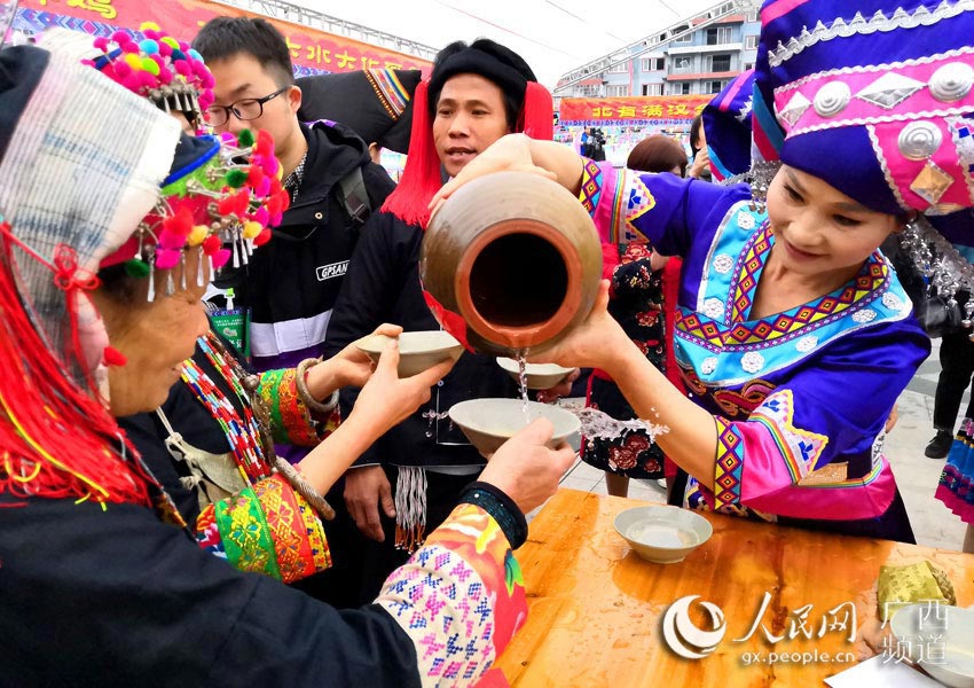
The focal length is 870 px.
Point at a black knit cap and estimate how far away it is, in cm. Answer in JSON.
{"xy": [482, 67], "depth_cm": 145.6}
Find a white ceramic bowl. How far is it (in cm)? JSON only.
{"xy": [508, 421], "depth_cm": 112.1}
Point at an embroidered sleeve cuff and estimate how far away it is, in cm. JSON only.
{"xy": [266, 531], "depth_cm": 94.8}
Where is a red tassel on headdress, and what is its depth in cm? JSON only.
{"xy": [417, 167], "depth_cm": 155.2}
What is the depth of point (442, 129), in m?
1.497
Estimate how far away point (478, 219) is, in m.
0.834
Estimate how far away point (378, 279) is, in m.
1.498
